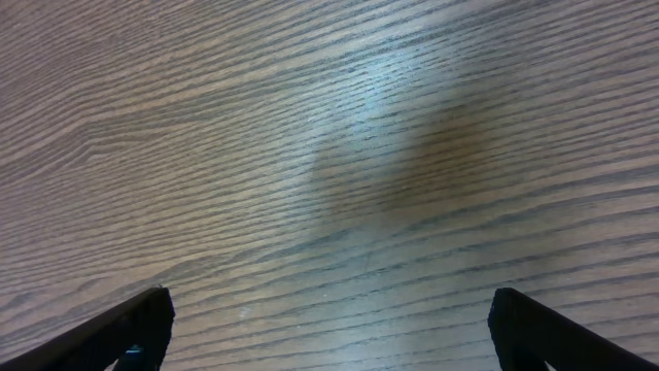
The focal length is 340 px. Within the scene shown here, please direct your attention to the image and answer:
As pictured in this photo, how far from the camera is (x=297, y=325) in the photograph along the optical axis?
8.08 inches

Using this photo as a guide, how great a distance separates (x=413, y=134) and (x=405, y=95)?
0.77 inches

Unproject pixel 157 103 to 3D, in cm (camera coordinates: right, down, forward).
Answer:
(-10.0, -4.8, 19.6)

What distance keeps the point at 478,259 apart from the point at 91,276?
0.26 meters

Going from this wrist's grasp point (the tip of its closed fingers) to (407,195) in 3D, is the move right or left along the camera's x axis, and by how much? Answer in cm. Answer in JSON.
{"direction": "right", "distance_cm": 4.2}

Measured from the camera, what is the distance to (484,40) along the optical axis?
0.15 meters

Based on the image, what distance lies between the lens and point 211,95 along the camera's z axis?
18.7 cm

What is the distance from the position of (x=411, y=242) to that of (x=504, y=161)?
61mm

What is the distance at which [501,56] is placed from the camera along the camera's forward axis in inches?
5.89

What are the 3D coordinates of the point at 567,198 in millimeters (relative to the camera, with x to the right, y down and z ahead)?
(113, 7, 155)

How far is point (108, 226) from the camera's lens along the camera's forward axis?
0.22m

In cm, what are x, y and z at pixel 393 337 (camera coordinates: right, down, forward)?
(3.9, 8.8, 19.1)

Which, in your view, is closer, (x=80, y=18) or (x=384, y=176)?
(x=384, y=176)

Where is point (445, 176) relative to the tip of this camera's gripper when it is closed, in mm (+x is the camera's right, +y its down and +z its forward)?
(59, -39, 71)

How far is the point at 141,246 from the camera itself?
0.726 feet

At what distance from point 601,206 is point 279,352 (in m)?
0.19

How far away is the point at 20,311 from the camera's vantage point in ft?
0.87

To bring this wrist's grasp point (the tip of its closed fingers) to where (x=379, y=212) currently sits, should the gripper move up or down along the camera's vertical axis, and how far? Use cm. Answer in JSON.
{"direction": "up", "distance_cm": 2.0}

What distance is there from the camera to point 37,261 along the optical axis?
0.25 metres

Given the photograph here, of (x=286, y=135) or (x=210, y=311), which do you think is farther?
(x=210, y=311)

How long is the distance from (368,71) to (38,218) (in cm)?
25.3

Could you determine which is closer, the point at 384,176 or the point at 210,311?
the point at 384,176

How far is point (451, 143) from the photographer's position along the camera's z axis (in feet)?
0.53

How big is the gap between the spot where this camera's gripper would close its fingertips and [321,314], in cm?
11.3
